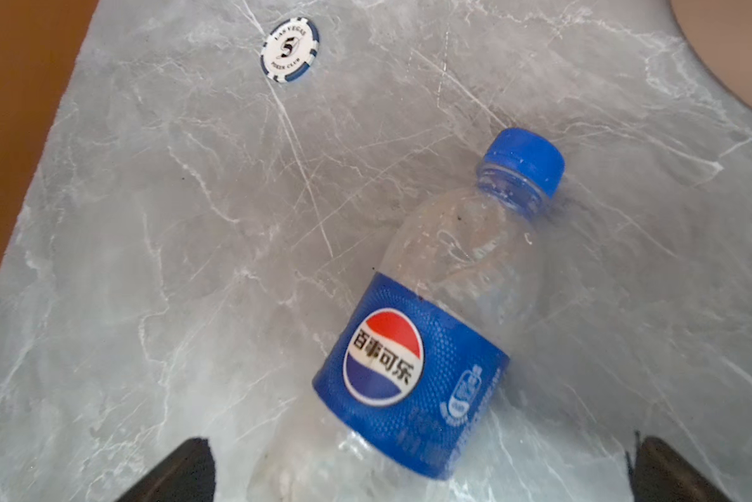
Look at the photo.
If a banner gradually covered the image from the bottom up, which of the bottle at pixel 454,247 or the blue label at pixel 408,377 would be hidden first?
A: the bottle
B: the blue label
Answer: B
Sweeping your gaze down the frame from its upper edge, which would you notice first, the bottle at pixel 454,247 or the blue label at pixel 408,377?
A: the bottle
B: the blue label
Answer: A
